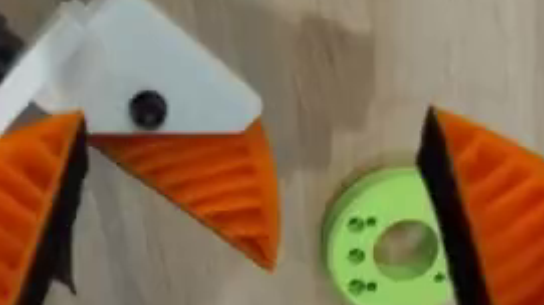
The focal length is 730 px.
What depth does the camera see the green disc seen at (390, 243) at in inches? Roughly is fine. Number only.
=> 17
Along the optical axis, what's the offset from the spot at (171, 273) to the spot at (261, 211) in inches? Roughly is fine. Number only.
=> -8
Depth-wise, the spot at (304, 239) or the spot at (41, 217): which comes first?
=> spot at (41, 217)
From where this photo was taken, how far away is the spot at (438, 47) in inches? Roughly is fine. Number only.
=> 16
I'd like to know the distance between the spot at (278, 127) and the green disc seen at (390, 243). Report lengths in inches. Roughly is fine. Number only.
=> 4
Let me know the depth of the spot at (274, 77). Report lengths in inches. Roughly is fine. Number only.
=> 15
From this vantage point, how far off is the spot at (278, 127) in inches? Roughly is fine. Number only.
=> 16
